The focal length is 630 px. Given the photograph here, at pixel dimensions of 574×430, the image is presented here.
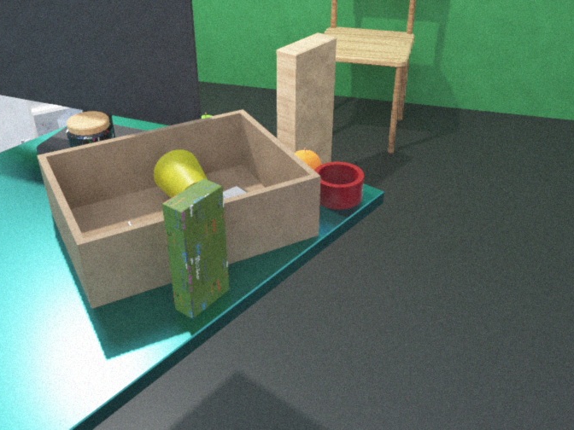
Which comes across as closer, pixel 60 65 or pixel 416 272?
pixel 60 65

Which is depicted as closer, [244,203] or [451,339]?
[244,203]

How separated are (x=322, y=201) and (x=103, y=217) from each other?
0.404 m

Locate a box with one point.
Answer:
(196, 246)

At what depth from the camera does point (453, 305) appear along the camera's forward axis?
215.3cm

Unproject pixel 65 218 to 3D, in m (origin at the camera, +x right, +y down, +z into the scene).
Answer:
(-0.332, 0.006, 0.941)

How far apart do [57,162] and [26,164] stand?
25.0cm

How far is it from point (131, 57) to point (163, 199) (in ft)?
0.947

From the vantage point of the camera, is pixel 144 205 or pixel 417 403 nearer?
pixel 144 205

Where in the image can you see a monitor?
[93,57]

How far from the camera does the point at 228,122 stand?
124.6cm

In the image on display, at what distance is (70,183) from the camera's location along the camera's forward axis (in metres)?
1.146

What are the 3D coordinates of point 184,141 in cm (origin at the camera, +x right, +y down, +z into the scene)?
(-19.9, -14.3, 121.8)

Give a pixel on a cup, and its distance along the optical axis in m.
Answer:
(177,171), 1.132 m

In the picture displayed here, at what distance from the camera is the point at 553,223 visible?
2.559 m

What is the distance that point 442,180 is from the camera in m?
2.841

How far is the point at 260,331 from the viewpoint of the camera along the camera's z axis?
2.047m

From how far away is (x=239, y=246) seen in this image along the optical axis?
1.034m

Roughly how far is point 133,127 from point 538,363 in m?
1.385

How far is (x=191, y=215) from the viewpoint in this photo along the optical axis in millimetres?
847
